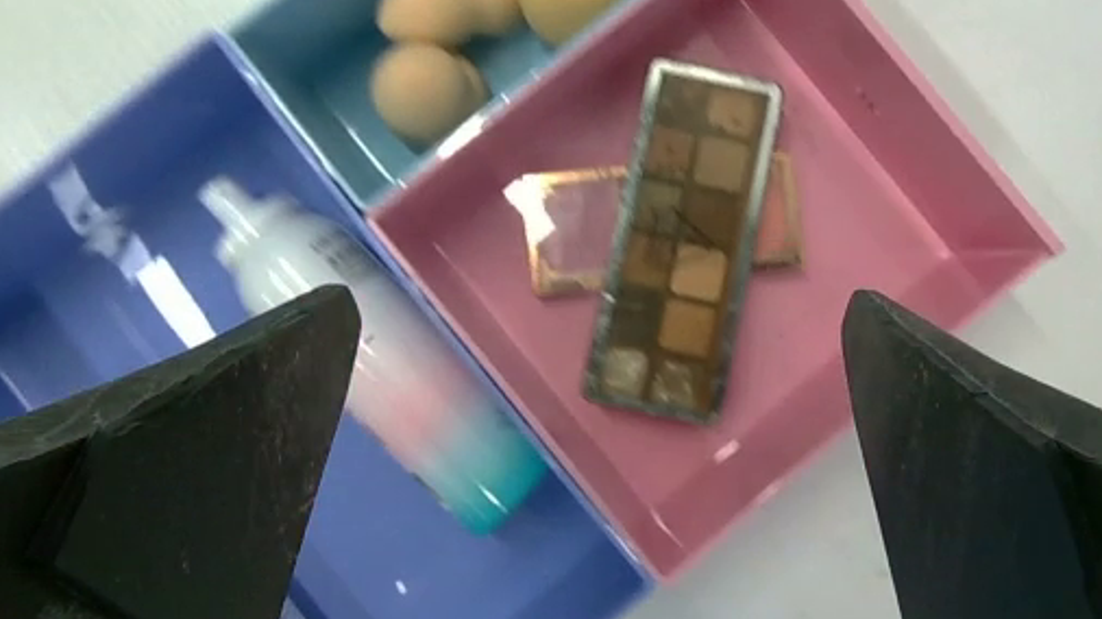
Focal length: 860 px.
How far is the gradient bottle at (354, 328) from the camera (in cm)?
30.4
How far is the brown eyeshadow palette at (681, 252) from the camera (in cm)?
32.0
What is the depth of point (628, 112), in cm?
33.9
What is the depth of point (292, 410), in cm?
12.3
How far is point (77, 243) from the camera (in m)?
0.324
